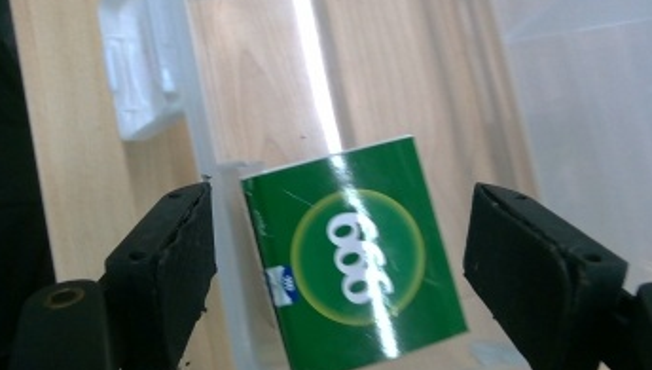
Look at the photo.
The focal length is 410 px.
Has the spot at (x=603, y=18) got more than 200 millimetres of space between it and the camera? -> Yes
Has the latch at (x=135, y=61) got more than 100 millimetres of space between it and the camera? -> Yes
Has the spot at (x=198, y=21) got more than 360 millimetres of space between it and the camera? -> No
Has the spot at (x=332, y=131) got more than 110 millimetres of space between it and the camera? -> Yes
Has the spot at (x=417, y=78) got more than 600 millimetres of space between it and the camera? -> No
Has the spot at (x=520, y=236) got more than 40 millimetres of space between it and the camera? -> Yes
